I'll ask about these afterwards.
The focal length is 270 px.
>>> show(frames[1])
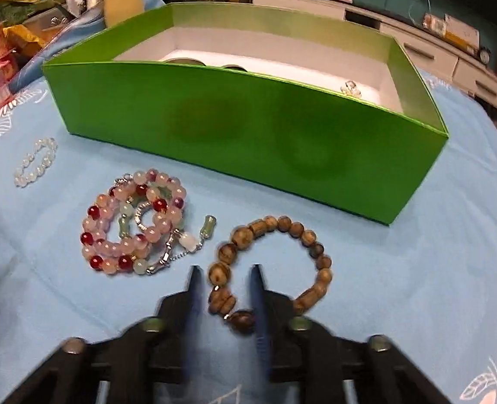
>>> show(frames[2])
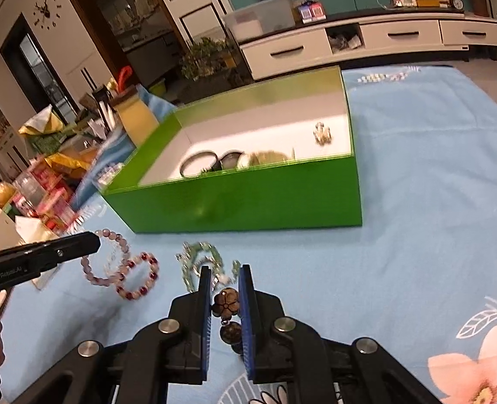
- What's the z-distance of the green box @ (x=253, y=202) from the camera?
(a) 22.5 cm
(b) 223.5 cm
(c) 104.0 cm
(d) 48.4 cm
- (a) 22.5 cm
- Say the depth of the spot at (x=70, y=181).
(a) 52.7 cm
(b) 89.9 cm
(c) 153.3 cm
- (a) 52.7 cm
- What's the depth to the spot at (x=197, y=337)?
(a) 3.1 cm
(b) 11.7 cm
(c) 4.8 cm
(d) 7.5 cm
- (d) 7.5 cm
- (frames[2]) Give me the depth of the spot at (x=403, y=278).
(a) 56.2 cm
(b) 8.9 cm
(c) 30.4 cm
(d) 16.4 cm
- (d) 16.4 cm
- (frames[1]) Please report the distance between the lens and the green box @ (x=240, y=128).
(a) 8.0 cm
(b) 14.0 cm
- (b) 14.0 cm
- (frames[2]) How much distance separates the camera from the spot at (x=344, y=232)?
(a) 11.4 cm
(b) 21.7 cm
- (b) 21.7 cm
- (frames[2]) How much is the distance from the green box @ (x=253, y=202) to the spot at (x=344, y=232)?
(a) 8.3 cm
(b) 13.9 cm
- (a) 8.3 cm
